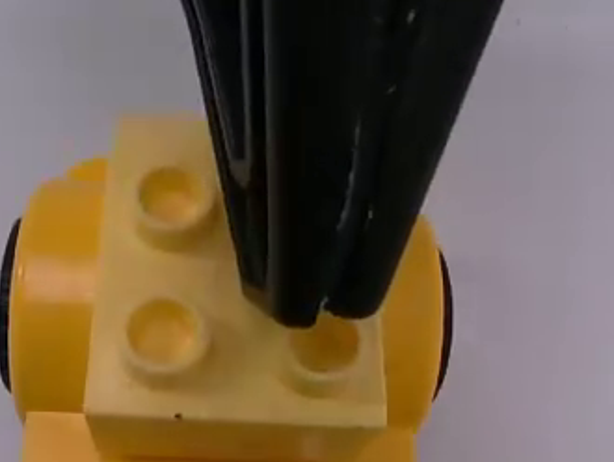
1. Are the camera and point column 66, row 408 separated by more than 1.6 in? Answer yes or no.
Yes.
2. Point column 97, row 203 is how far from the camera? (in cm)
Roughly 9.5 cm.
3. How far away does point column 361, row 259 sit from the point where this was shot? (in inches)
Roughly 2.6 in.
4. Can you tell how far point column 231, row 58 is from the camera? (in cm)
Roughly 7.2 cm.
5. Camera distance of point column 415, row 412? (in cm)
Roughly 9.7 cm.
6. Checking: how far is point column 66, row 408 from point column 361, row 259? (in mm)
Roughly 47 mm.
